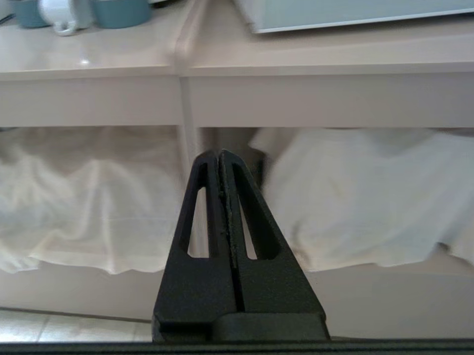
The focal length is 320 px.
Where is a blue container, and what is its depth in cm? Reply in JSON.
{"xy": [118, 17], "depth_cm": 60.0}
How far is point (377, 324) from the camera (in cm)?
88.5
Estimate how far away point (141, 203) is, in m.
0.78
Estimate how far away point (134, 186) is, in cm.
76.6
